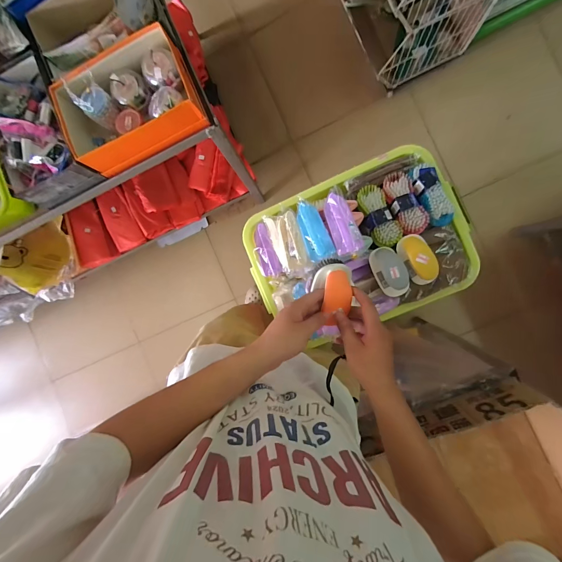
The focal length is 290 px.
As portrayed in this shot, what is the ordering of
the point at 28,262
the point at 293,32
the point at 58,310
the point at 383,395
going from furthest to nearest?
the point at 58,310
the point at 293,32
the point at 28,262
the point at 383,395

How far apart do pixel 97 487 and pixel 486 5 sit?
1.721 meters

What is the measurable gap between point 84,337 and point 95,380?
293mm

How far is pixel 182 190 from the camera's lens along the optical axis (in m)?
1.309

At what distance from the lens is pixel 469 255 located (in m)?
0.671

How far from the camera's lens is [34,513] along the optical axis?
238 mm

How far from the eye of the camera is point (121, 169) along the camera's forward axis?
0.768 meters

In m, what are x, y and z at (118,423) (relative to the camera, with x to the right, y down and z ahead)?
(-0.200, 0.175, 0.356)

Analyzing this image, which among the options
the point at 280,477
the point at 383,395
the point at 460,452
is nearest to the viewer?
the point at 280,477

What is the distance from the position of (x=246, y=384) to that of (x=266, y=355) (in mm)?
54

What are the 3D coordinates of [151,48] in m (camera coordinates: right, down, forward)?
(-0.304, -0.549, 0.682)

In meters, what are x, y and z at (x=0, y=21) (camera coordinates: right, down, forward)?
(-0.709, -0.657, 0.733)

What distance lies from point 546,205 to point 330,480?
153.2 cm

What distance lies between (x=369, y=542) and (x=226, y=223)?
4.819 ft

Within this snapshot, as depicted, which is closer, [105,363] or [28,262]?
[28,262]

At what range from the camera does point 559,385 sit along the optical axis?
4.489 ft

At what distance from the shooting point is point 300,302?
0.438m

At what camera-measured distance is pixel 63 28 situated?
72.7 centimetres

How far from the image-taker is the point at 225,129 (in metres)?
1.288

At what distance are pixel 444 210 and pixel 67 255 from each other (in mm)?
1486

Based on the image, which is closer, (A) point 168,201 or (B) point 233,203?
(A) point 168,201

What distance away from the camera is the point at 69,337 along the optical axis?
65.65 inches
